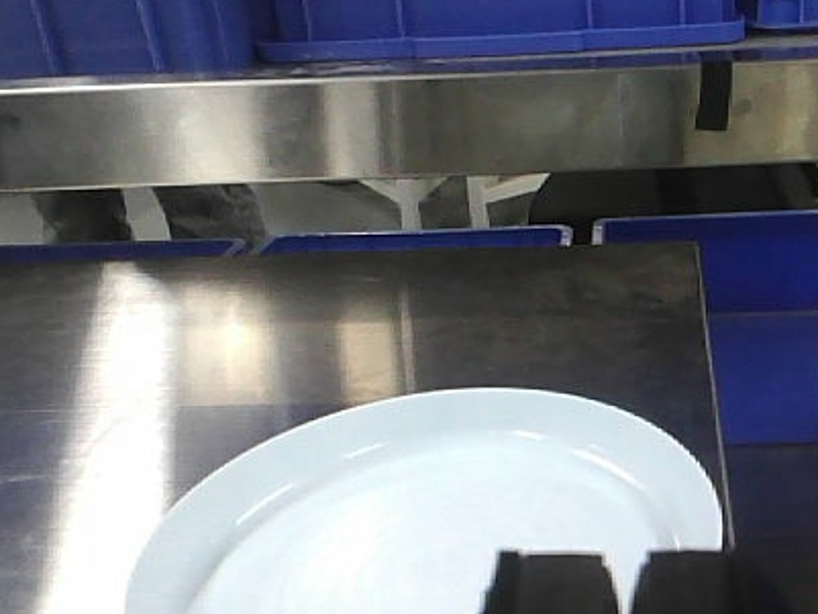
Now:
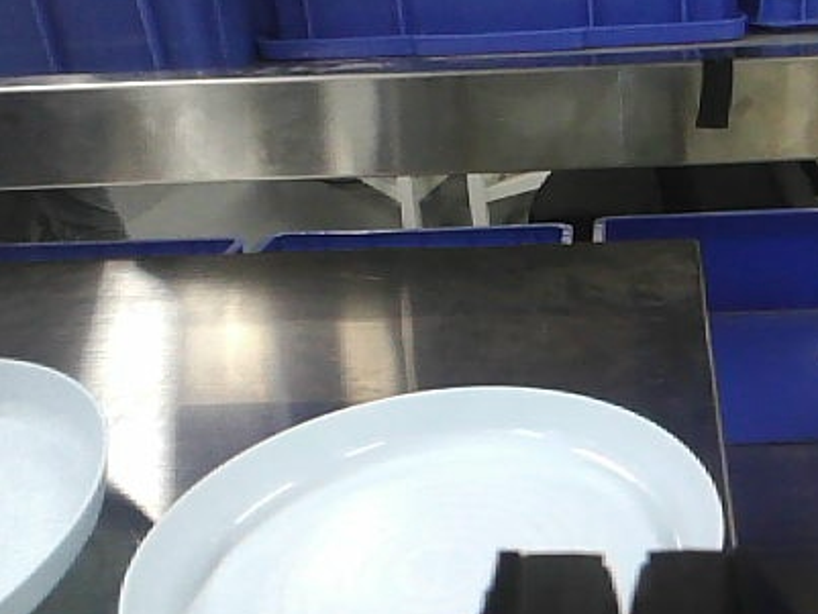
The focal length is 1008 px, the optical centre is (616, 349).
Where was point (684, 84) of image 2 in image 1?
[683, 86]
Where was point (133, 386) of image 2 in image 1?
[133, 387]
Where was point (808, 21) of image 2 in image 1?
[807, 24]
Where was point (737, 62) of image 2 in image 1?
[736, 64]
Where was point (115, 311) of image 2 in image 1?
[114, 312]
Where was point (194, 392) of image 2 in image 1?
[195, 394]
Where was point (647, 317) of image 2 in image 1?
[646, 318]
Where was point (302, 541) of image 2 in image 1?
[302, 542]
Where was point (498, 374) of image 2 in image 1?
[498, 375]
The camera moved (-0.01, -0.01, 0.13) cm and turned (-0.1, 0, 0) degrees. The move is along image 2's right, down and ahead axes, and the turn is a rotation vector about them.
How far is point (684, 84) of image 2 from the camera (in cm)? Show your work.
Same point in image 1: (683, 86)
Lens distortion: small
Without the rotation = (683, 86) rotated by (0.1, 0, 0) degrees = (683, 84)
Disparity in x = 683 - 684 = -1 px, too small to triangulate
Depth ~ 53.4 cm
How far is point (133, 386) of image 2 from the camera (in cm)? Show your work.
Same point in image 1: (133, 387)
Lens distortion: small
Without the rotation = (133, 387) rotated by (0.1, 0, 0) degrees = (133, 385)
Disparity in y = 385 - 386 = -1 px, too small to triangulate
Depth ~ 48.2 cm
